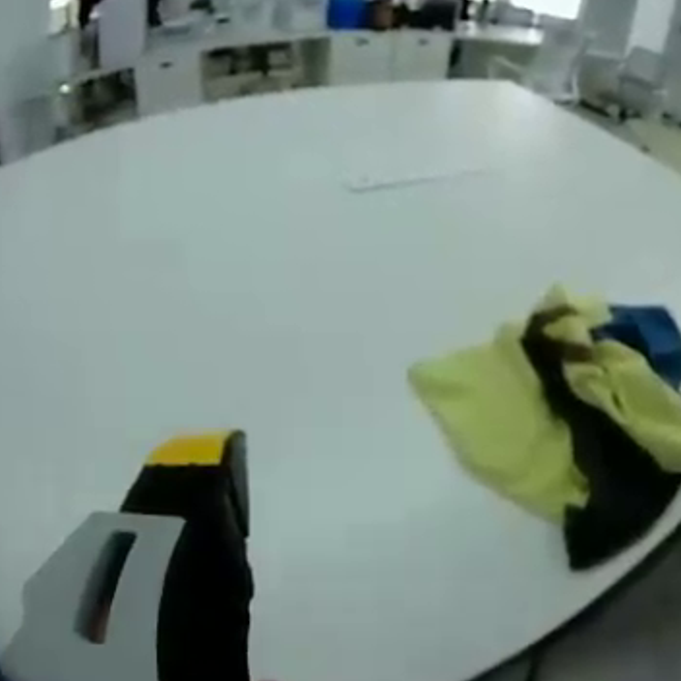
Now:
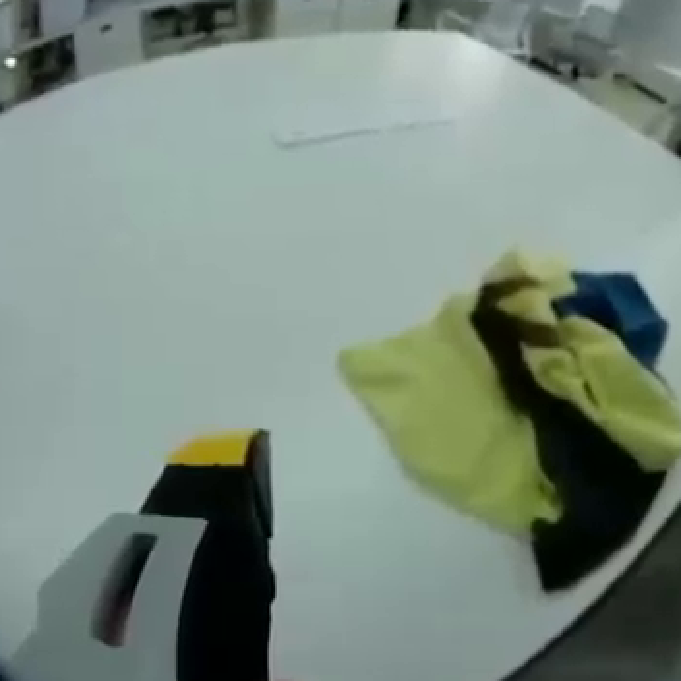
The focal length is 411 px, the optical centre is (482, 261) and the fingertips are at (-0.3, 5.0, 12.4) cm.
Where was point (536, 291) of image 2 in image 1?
[576, 318]
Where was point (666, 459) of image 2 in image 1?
out of view
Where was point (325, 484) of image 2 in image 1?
[383, 476]
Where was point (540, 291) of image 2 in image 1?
[579, 318]
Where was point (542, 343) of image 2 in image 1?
[578, 360]
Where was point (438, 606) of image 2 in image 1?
[478, 575]
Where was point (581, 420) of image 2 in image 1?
[610, 425]
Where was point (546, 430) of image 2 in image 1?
[581, 433]
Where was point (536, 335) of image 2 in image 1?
[575, 354]
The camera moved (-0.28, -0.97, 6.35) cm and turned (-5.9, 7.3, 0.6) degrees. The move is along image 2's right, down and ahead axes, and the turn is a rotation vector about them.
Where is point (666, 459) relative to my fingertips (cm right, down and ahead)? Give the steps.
In image 1: out of view, so can't triangulate
Estimated depth ≈ 23.0 cm
Right of the camera ≈ 12.2 cm
Down from the camera ≈ 13.2 cm
Offset = (right, down, depth) − fingertips = (12.2, 13.2, 23.0) − (-0.3, 5.0, 12.4) = (12.5, 8.2, 10.6) cm
Would the fingertips close on that exact spot? no
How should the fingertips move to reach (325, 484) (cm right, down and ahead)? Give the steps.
In image 1: (383, 476)
Lens distortion: too large to triangulate
Estimated depth ≈ 21.3 cm
Right of the camera ≈ -9.7 cm
Down from the camera ≈ 13.8 cm
Offset = (right, down, depth) − fingertips = (-9.7, 13.8, 21.3) − (-0.3, 5.0, 12.4) = (-9.4, 8.8, 8.9) cm
Would the fingertips close on that exact spot? no
